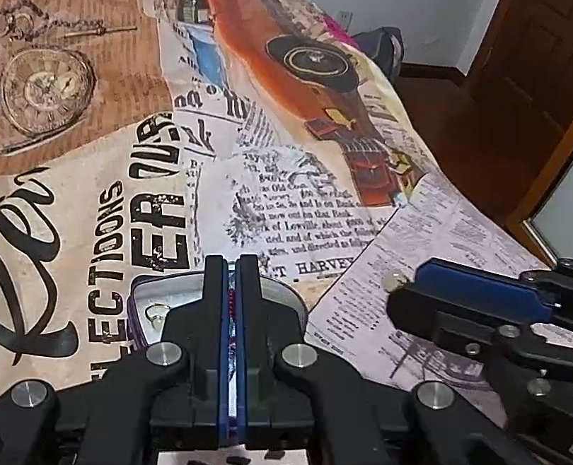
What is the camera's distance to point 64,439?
0.064 metres

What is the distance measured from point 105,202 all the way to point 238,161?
0.388 ft

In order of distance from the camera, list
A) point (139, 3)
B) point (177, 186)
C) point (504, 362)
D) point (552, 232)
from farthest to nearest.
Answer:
1. point (552, 232)
2. point (139, 3)
3. point (177, 186)
4. point (504, 362)

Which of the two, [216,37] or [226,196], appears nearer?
[226,196]

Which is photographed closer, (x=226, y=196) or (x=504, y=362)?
(x=504, y=362)

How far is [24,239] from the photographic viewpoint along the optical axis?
276 millimetres

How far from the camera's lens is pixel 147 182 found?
320mm

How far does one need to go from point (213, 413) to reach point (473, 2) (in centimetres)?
234.2

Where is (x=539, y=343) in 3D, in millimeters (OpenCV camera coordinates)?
(79, 38, 117)

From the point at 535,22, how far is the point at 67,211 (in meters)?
2.121

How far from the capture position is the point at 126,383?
7.6 cm

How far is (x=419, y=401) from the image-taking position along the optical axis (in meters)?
0.075

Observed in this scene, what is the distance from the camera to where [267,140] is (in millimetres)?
470

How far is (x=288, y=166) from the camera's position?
0.390 m

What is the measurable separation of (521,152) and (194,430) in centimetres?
218.5

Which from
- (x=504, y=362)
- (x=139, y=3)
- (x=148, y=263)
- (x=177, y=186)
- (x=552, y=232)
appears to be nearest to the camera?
(x=504, y=362)

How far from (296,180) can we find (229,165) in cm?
6.0

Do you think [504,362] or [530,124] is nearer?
[504,362]

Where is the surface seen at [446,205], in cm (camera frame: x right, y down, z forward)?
(15.9, -2.2, 41.1)

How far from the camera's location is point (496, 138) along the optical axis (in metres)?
1.914

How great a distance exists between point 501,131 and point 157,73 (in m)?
1.940

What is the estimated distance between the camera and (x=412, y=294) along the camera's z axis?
0.505 ft

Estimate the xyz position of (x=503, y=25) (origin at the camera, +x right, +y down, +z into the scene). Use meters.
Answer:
(1.125, -0.973, 1.807)
